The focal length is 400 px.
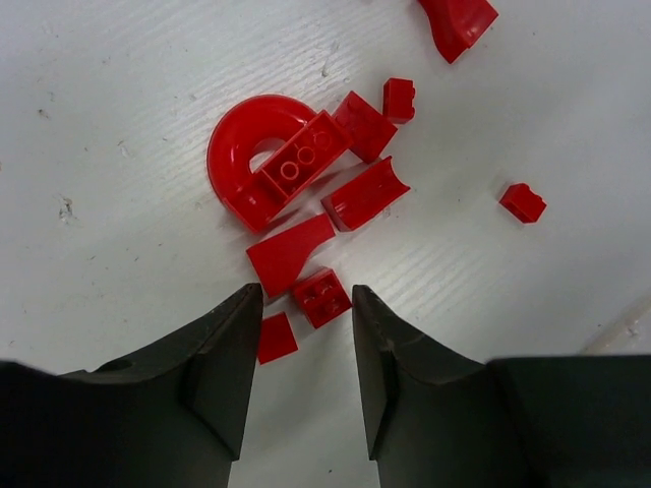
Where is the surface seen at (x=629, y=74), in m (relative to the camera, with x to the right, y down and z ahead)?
(0.144, -0.084, 0.188)

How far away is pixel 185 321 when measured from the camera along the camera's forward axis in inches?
5.91

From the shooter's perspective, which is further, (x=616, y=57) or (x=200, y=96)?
(x=616, y=57)

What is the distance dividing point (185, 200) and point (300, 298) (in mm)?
57

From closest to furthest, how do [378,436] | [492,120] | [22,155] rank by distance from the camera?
1. [378,436]
2. [22,155]
3. [492,120]

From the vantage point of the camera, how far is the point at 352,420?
6.45 inches

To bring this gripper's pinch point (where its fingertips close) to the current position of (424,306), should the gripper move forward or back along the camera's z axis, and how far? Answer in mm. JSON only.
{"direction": "forward", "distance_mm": 20}

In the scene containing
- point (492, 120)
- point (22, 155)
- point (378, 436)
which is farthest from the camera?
point (492, 120)

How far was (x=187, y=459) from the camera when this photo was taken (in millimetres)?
70

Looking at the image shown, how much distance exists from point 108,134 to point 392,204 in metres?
0.111

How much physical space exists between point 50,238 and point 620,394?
16.5 centimetres

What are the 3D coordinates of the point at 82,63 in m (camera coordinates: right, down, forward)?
(-0.088, -0.067, 0.142)

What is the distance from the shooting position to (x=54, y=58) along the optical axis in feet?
0.459

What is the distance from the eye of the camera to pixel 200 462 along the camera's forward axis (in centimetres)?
7.5

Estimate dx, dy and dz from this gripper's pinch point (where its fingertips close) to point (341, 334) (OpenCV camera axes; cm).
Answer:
(1.1, 1.8, 1.3)

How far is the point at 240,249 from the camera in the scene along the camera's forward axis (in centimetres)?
15.4

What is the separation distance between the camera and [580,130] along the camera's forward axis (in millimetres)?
183

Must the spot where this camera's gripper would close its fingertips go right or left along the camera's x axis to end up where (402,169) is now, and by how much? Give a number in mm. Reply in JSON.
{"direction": "right", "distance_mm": 37}

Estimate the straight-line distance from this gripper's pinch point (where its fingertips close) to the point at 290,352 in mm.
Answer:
26

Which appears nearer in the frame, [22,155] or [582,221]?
[22,155]

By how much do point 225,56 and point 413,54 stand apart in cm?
7.7

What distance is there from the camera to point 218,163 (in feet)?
0.476

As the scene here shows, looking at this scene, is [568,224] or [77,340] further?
[568,224]

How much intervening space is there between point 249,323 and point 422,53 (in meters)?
0.132

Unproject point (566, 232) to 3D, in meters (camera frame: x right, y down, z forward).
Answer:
(0.110, -0.008, 0.182)

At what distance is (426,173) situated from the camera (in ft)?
0.553
